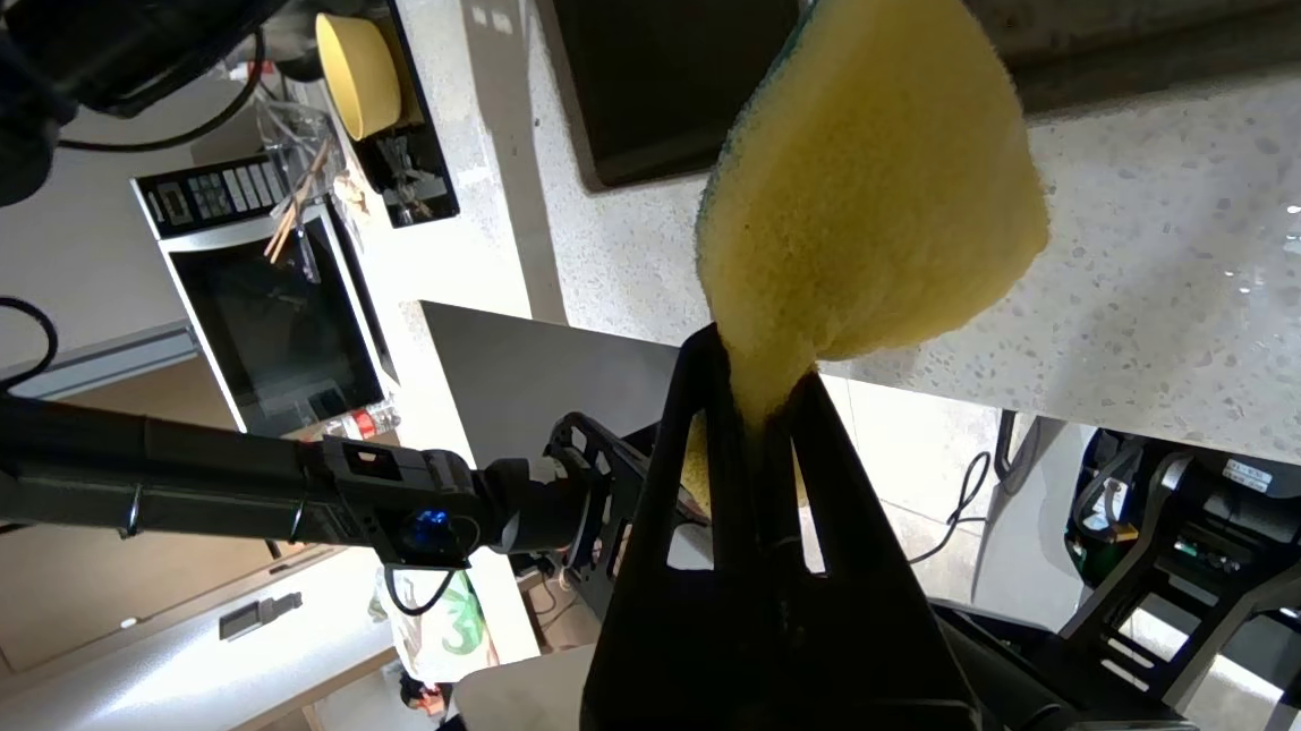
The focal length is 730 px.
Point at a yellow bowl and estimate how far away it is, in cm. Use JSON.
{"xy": [355, 52], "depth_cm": 71.0}
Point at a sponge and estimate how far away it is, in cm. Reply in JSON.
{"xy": [874, 219], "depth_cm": 10.3}
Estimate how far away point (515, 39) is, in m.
0.51
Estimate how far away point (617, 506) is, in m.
0.64
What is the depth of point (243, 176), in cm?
117.0
